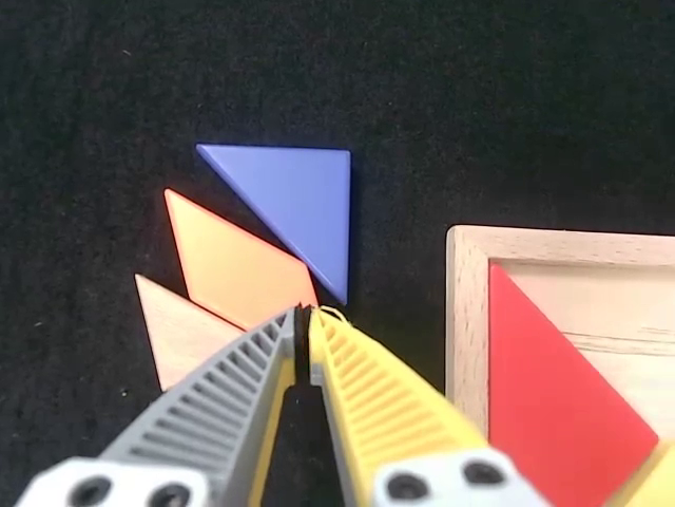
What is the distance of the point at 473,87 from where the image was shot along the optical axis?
164 mm

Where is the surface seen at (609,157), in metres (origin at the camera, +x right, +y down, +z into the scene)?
(0.094, -0.030, 0.161)

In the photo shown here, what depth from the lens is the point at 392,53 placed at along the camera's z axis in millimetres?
165

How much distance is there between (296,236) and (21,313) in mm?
85

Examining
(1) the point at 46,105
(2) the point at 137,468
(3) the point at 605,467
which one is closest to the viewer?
(2) the point at 137,468

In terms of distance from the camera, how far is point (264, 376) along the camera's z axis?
0.323 ft

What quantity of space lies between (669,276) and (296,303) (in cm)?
11.7

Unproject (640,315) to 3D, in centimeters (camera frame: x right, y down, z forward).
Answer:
(9.7, 2.1, 14.8)

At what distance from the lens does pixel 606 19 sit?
0.561 feet

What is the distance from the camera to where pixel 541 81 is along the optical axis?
0.542ft

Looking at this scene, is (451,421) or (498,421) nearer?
(451,421)

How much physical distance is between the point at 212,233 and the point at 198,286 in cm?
1.6

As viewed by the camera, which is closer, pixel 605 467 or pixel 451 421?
pixel 451 421

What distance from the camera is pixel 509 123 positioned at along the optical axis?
162 mm

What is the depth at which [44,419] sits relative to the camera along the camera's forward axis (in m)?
0.14

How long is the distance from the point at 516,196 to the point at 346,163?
0.188ft

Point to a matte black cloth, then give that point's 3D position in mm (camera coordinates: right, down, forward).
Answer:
(507,96), at (62, -51, 163)

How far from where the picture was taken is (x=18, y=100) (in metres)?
0.16
